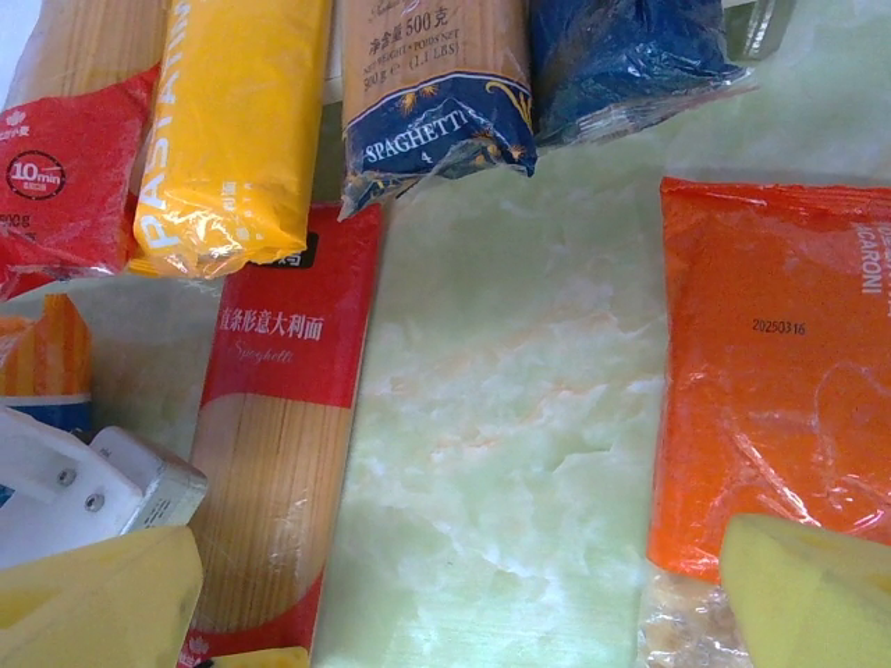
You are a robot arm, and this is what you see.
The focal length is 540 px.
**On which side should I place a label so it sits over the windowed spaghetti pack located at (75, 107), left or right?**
left

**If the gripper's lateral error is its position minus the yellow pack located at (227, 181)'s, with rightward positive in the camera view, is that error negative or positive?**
positive

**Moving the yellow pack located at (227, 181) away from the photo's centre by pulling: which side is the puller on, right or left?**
left

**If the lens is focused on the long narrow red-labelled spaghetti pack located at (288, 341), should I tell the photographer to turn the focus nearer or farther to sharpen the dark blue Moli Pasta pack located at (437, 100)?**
nearer

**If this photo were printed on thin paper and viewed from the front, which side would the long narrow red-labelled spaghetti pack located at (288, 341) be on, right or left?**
left

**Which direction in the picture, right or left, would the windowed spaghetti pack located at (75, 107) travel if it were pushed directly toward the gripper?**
right

